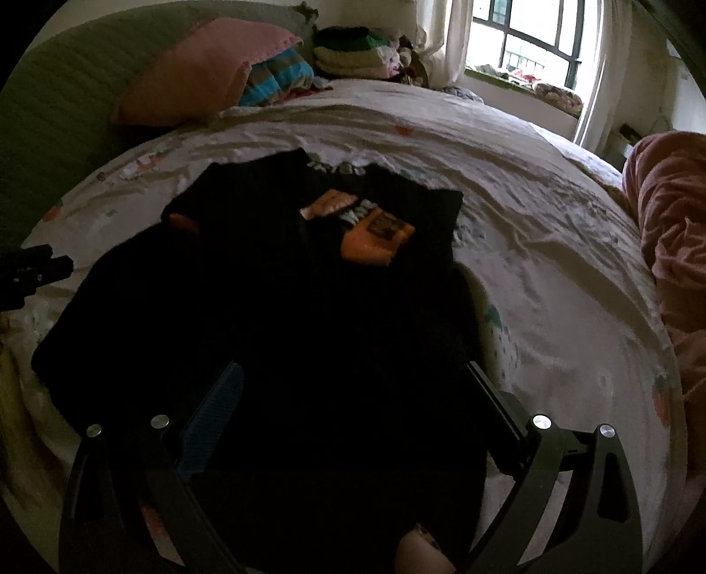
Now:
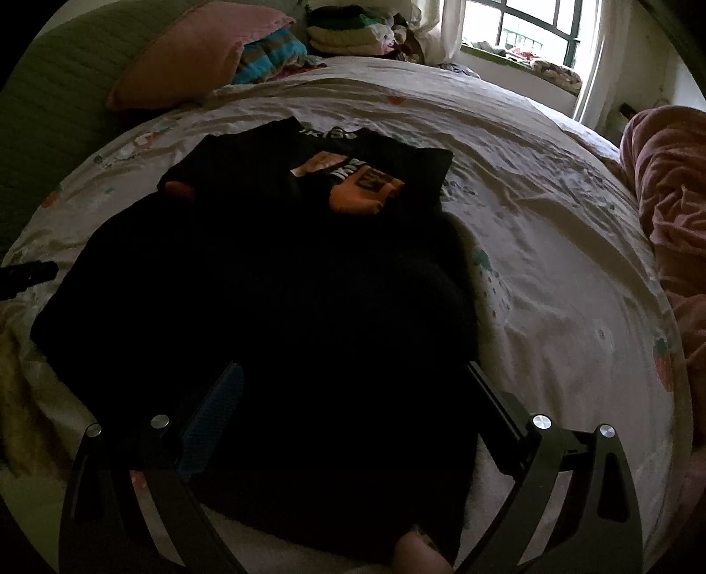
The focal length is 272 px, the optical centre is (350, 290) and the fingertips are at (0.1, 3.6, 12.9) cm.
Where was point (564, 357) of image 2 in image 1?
[567, 408]
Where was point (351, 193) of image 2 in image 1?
[362, 241]
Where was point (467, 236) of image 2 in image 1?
[477, 289]
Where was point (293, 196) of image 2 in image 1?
[302, 241]
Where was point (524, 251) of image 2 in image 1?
[532, 300]
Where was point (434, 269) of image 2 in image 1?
[446, 326]
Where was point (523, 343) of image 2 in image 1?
[529, 399]
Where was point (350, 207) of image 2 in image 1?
[361, 258]
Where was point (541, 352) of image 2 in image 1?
[545, 406]
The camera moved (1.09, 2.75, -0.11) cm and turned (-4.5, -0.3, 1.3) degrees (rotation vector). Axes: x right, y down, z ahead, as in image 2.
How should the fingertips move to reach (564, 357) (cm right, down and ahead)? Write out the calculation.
Match in image 1: (567, 408)
Lens distortion: too large to triangulate
Depth ≈ 15.9 cm
Right of the camera ≈ 16.8 cm
Down from the camera ≈ 5.3 cm
From the fingertips = (right, down, depth) − fingertips = (16.8, 5.3, 15.9) − (0.1, 3.6, 12.9) = (16.7, 1.7, 3.0) cm
Between the fingers? no
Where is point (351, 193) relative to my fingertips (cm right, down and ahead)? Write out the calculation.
Match in image 1: (362, 241)
Lens distortion: too large to triangulate
Depth ≈ 25.0 cm
Right of the camera ≈ 0.0 cm
Down from the camera ≈ -9.3 cm
From the fingertips = (right, down, depth) − fingertips = (0.0, -9.3, 25.0) − (0.1, 3.6, 12.9) = (-0.1, -12.9, 12.1) cm
Between the fingers? no
